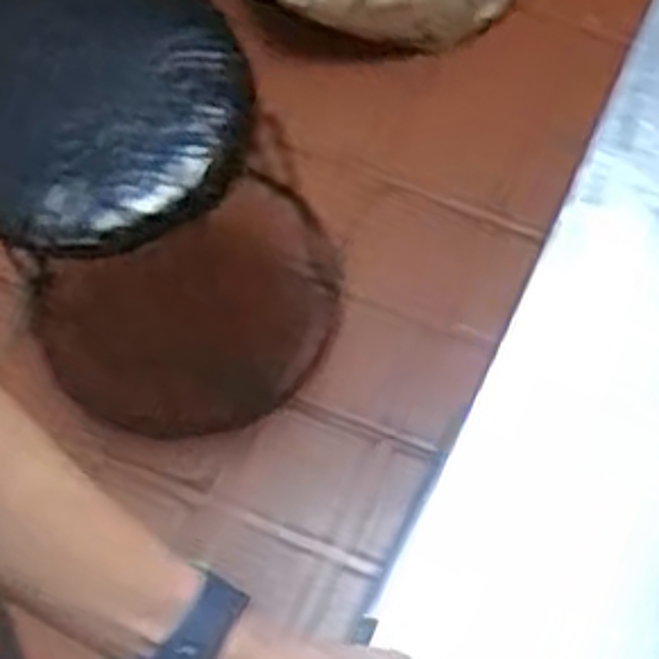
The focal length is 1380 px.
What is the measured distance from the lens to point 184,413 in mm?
1613

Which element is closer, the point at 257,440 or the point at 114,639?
the point at 114,639

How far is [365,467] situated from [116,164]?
0.514 m

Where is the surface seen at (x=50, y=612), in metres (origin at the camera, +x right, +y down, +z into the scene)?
(-0.112, 0.116, 0.581)

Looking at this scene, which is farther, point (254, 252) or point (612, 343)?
point (254, 252)

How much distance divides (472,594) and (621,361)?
0.509 ft

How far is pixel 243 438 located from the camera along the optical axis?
5.164 ft

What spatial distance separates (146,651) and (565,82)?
4.709 feet

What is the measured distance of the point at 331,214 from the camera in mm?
1667

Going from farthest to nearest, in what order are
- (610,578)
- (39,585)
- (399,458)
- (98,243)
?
1. (399,458)
2. (98,243)
3. (610,578)
4. (39,585)

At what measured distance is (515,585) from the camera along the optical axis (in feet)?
2.377

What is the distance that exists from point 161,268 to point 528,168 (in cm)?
57.0

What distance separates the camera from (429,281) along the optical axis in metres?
1.623

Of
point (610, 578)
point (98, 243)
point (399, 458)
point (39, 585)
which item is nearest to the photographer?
point (39, 585)

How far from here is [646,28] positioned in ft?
2.758

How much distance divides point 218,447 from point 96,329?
8.33 inches

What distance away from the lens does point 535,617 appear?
716 mm

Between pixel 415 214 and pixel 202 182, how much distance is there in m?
0.504

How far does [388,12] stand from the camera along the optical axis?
1.641 m

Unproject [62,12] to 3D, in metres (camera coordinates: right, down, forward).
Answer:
(-0.227, -0.273, 1.240)

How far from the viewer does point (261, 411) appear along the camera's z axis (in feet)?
5.268

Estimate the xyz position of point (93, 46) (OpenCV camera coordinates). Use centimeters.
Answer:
(-19.9, -24.2, 122.8)

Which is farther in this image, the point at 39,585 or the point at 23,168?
the point at 23,168
